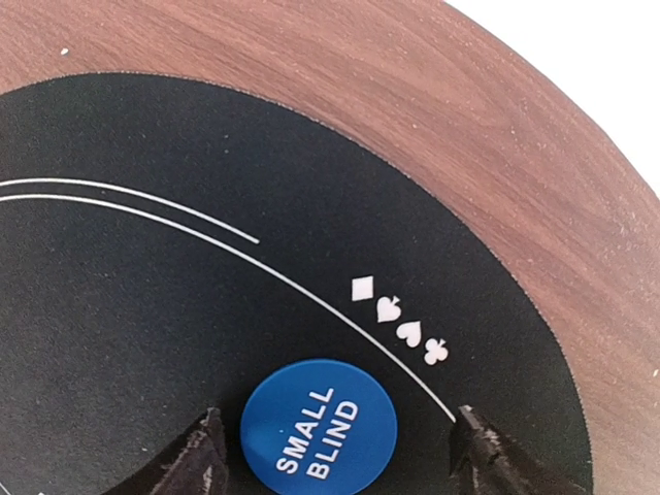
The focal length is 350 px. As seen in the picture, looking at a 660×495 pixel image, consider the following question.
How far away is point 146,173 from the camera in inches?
4.08

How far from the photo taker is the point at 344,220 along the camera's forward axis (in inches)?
4.41

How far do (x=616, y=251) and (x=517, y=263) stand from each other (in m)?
0.071

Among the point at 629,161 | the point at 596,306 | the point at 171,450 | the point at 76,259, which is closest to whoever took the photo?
the point at 171,450

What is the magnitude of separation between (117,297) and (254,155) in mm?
64

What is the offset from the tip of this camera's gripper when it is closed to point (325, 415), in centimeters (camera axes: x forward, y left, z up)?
(0.4, 0.5, 0.4)

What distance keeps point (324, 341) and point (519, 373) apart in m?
0.075

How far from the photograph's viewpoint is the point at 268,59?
121mm

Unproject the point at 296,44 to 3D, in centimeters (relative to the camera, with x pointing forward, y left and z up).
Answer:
(12.4, 1.5, 8.0)

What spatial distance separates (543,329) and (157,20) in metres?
0.205

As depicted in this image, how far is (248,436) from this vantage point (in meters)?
0.092

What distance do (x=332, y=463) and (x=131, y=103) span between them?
0.141 meters

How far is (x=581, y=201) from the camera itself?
13.6 cm

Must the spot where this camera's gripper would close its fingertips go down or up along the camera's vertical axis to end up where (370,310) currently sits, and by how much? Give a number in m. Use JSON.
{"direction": "up", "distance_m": 0.034}

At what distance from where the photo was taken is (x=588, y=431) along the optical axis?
0.374 feet

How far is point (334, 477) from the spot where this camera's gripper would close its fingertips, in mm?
18

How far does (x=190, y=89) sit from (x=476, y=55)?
0.128 meters

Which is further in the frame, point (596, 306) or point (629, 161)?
point (629, 161)

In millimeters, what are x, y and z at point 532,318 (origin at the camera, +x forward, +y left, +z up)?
(117, -76, -28)

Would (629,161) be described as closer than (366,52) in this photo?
No

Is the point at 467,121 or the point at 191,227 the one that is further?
the point at 467,121

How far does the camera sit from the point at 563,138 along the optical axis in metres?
0.141

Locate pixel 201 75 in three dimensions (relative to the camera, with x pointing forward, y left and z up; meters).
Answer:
(0.115, 0.050, 0.064)

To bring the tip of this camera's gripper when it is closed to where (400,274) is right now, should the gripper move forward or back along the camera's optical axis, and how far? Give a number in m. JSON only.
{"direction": "forward", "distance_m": 0.020}

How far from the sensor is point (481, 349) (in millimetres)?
112

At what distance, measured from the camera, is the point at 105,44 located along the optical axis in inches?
4.36

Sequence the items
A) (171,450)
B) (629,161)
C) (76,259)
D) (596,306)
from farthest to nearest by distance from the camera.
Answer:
(629,161), (596,306), (76,259), (171,450)
